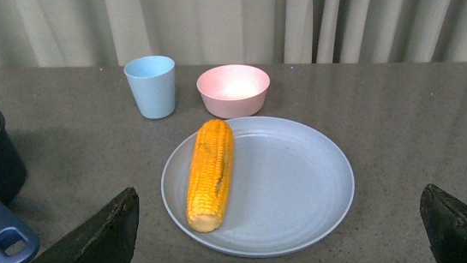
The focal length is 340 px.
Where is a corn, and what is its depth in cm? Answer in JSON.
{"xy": [212, 174], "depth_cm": 37.3}
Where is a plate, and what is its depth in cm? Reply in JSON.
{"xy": [293, 183], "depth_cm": 41.7}
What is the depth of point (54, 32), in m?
0.678
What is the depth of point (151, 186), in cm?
42.3
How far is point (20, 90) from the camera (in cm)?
63.4
